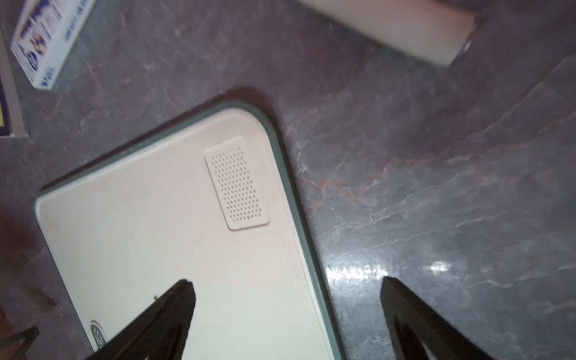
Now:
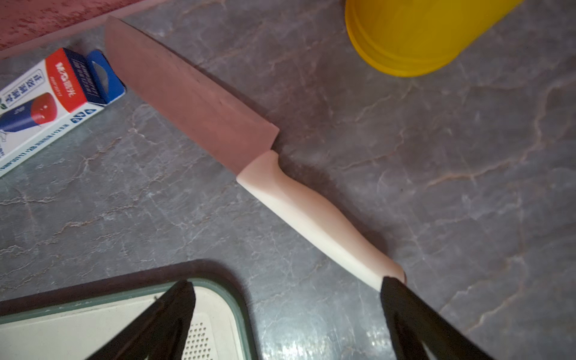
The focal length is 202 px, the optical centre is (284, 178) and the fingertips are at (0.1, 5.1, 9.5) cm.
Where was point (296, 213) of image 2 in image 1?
out of view
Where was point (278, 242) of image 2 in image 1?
[307, 49]
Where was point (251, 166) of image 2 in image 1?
out of view
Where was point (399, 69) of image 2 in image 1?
out of view
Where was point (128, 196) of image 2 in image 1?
[160, 39]
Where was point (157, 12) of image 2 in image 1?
out of view
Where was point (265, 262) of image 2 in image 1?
[295, 77]
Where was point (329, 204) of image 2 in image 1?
out of view
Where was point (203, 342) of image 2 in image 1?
[245, 169]
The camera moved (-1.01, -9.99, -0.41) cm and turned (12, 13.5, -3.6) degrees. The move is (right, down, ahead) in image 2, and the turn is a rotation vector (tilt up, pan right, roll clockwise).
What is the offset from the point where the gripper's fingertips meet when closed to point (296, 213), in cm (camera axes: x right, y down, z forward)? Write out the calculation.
In image 1: out of view, so can't triangulate
Depth ≈ 13.7 cm
Right of the camera ≈ 0.8 cm
Down from the camera ≈ 2.2 cm
From the fingertips = (right, down, depth) - fingertips = (0.8, 2.2, 13.7) - (0.1, 5.1, 9.5) = (0.7, -2.9, 4.2) cm
Between the fingers? no
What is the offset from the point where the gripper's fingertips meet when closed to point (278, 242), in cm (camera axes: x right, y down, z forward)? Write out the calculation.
In image 1: (307, 49)
Lens distortion: small, but non-square pixels can throw off triangulation
Depth ≈ 16.0 cm
Right of the camera ≈ -0.4 cm
Down from the camera ≈ 4.7 cm
From the fingertips = (right, down, depth) - fingertips = (-0.4, 4.7, 16.0) - (0.1, 5.1, 9.5) = (-0.5, -0.4, 6.5) cm
Between the fingers? no
